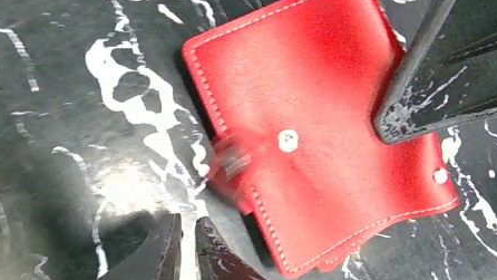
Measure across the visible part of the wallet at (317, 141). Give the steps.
Real size: about 10.4 cm
Edges: (261, 9), (361, 243)
Size in pixels = sqrt((361 - 261)^2 + (243 - 9)^2) = 254 px
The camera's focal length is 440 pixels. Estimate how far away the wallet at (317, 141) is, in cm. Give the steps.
Depth = focal length * real size / size in pixels = 440 * 10.4 / 254 = 18.0 cm
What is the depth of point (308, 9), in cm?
17.4
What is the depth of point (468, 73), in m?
0.145
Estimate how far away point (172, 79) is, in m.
0.179
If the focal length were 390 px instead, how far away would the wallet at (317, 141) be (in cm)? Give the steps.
Depth = focal length * real size / size in pixels = 390 * 10.4 / 254 = 16.0 cm
